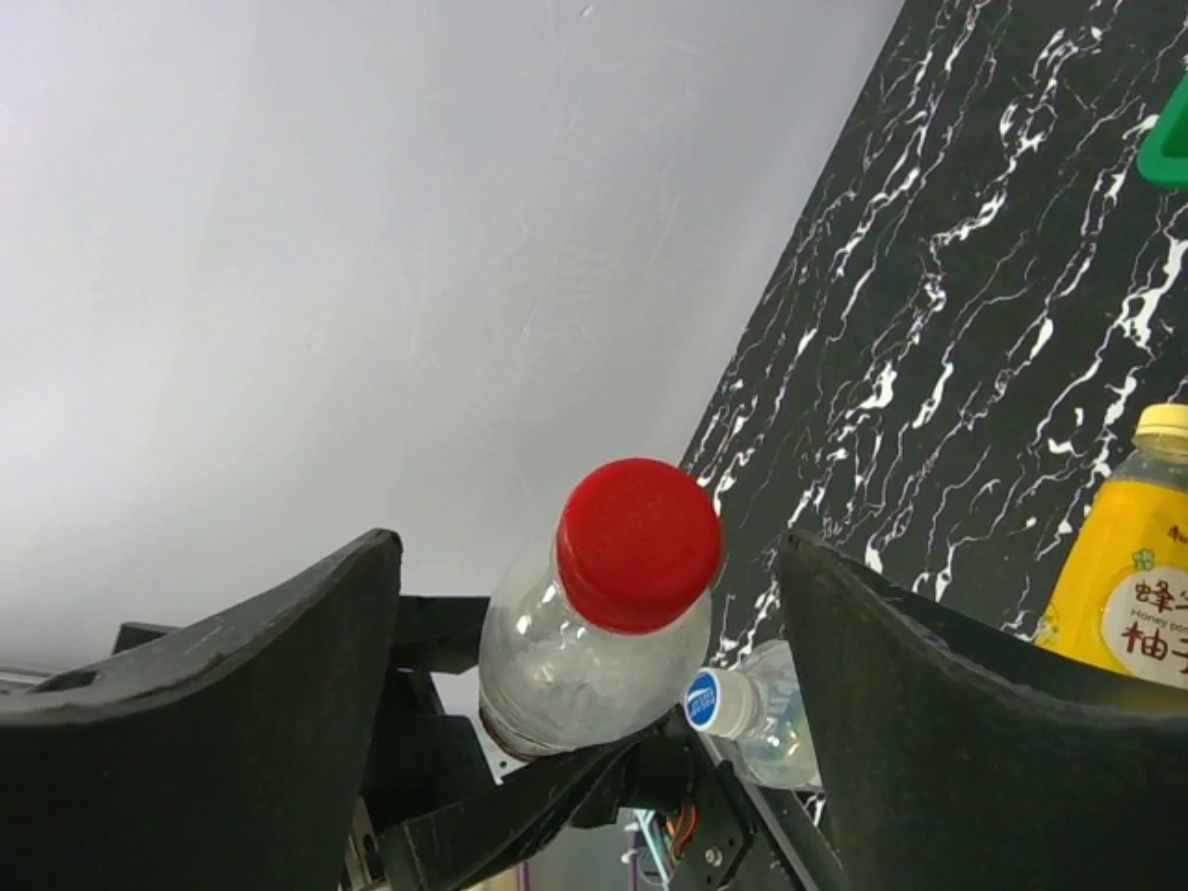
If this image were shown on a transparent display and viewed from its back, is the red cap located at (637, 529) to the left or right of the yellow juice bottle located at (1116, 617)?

Right

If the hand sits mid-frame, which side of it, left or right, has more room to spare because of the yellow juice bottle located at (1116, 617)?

Left

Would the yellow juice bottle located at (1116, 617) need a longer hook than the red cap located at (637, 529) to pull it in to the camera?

Yes

